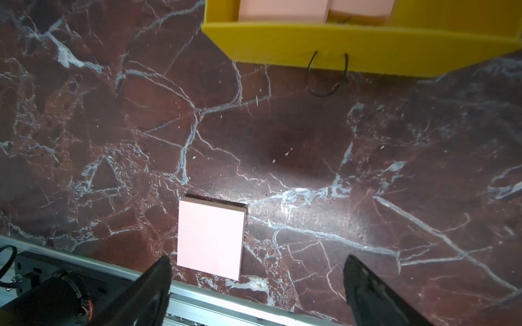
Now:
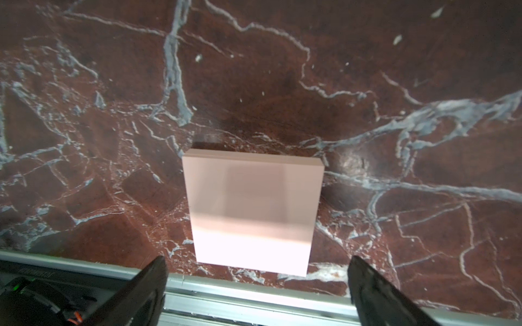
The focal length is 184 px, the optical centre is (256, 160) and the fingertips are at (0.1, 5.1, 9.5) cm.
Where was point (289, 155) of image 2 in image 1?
[232, 205]
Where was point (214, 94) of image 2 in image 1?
[199, 172]
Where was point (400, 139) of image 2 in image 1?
[282, 203]
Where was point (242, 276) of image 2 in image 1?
[204, 283]
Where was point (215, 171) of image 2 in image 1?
[194, 210]
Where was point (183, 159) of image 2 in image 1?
[179, 202]
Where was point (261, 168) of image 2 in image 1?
[216, 211]
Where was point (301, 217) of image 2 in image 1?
[234, 243]
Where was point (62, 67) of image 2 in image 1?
[133, 153]
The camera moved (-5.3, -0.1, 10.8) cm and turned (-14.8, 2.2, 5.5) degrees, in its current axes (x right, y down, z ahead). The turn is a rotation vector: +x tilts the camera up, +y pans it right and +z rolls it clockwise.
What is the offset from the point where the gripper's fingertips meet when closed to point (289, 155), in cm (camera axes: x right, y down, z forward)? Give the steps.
Same point in image 1: (232, 205)
Lens distortion: small
Corrected for the turn = (232, 205) rotated by (14.8, -2.2, -5.5) degrees = (228, 159)
Disparity in x = 228 - 289 = -61 px
Pixels from centre = 228 - 256 = -28 px
Depth = (focal length * move right - pixels from centre * move ahead) / disparity = (184 * (-5.3) - (-28) * 10.8) / (-61) = (-975.2 - (-302.4)) / (-61) = -672.8 / (-61) = 11.0 cm
Right of the camera = (x - centre x) * depth / focal length = (289 - 256) * 11.0 / 184 = 2.0 cm
Down from the camera = (y - centre y) * depth / focal length = (155 - 160) * 11.0 / 184 = -0.3 cm
Offset = (right, down, depth) - fingertips = (2.0, -0.3, 11.0) - (0.1, 5.1, 9.5) = (1.9, -5.4, 1.5) cm
Would the fingertips close on that exact spot? no
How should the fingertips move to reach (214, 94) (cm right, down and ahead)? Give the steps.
Same point in image 1: (199, 172)
Lens distortion: small, but non-square pixels can throw off triangulation
Estimated depth ≈ 9.7 cm
Right of the camera ≈ -2.2 cm
Down from the camera ≈ -3.3 cm
Offset = (right, down, depth) - fingertips = (-2.2, -3.3, 9.7) - (0.1, 5.1, 9.5) = (-2.3, -8.4, 0.2) cm
Would the fingertips close on that exact spot? no
